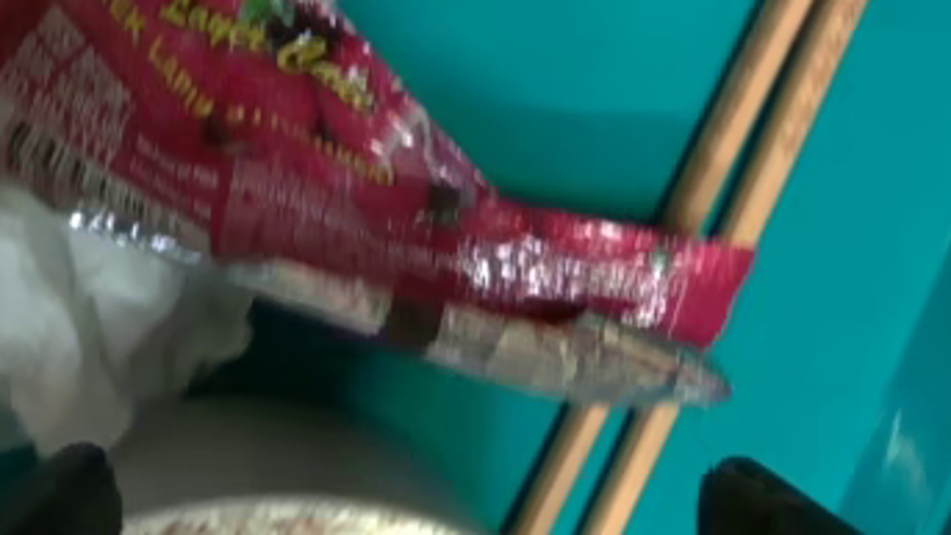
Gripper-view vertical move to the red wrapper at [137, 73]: Up
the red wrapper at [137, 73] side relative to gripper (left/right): Left
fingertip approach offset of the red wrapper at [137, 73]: 41 mm
